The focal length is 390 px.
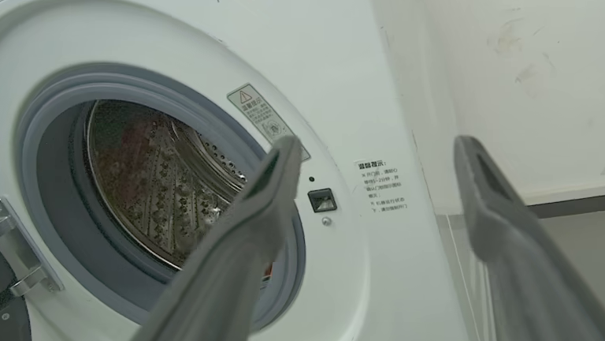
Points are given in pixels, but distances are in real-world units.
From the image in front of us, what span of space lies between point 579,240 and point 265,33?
860 mm

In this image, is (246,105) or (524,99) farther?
(524,99)

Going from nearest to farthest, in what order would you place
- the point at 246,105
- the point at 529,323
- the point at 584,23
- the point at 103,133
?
the point at 529,323, the point at 246,105, the point at 103,133, the point at 584,23

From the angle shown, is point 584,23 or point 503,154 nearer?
point 584,23

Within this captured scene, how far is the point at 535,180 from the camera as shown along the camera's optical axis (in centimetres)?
86.9

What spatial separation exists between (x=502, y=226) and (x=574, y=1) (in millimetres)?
840

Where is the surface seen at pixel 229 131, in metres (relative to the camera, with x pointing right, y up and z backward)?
(-0.063, 0.036, -0.360)

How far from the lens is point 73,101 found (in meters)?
0.41

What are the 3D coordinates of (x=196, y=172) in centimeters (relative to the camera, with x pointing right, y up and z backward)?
(-22.4, -0.1, -89.7)

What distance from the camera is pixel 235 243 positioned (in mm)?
81

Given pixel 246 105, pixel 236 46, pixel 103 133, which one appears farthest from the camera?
pixel 103 133

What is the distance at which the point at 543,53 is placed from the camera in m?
0.73

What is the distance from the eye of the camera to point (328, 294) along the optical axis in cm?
41.9

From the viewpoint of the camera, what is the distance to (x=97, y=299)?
56.3 cm

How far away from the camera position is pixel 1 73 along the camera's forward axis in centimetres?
42.2

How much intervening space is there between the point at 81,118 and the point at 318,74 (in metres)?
0.35

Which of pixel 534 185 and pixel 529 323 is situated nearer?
pixel 529 323

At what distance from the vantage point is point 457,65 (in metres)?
0.81

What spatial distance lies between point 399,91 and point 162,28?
19.9 cm

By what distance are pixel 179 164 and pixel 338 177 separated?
1.951 ft

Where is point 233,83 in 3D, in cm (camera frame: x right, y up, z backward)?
(-5.7, 7.4, -33.4)

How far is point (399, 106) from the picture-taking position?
27.5 cm

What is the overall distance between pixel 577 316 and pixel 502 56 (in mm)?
849
